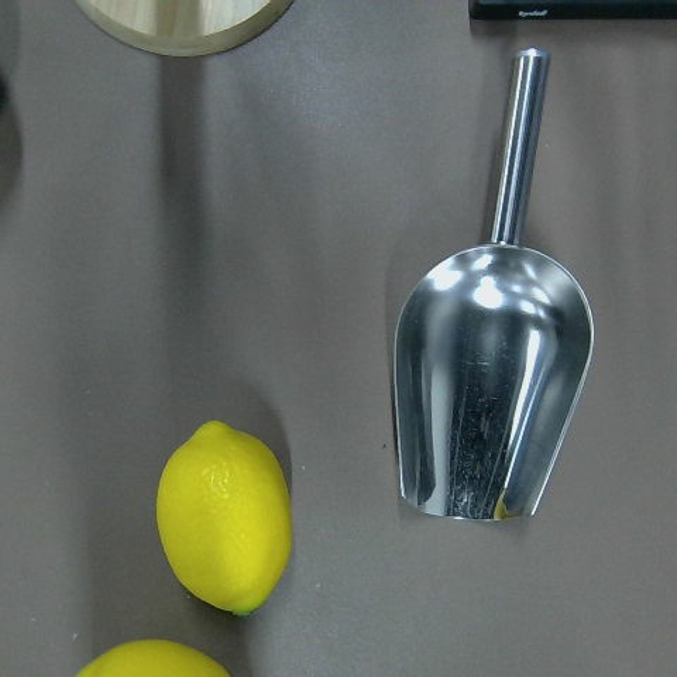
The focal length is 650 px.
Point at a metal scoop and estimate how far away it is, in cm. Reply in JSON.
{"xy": [492, 342], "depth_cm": 32.7}
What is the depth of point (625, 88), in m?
0.365
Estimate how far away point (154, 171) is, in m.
0.364
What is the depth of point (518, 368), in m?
0.328
